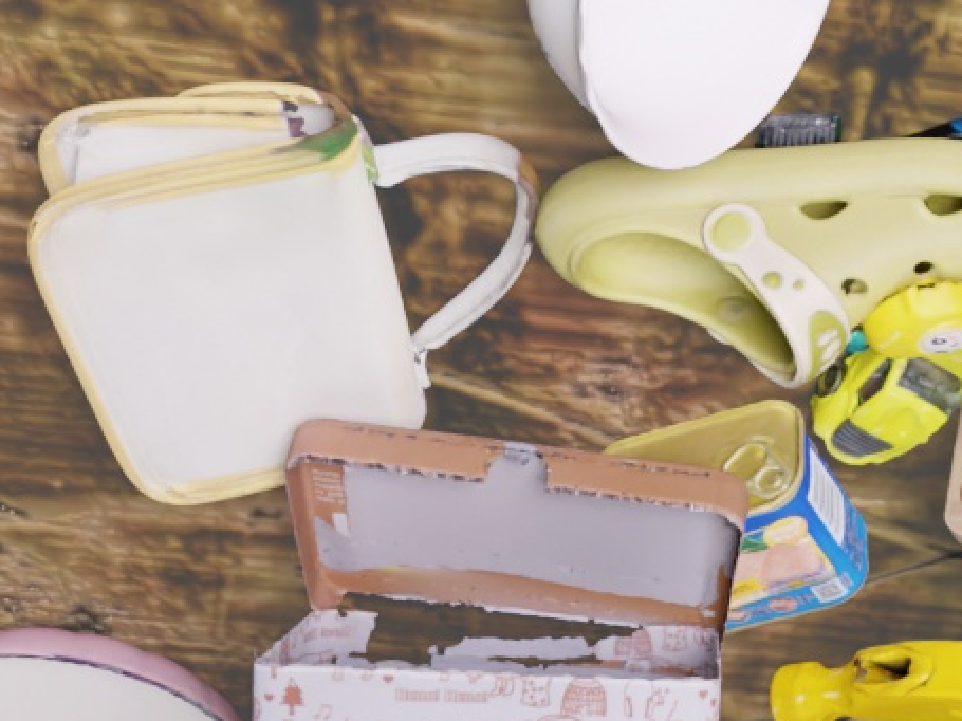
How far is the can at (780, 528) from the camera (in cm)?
83.0
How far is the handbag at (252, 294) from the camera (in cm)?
72.9
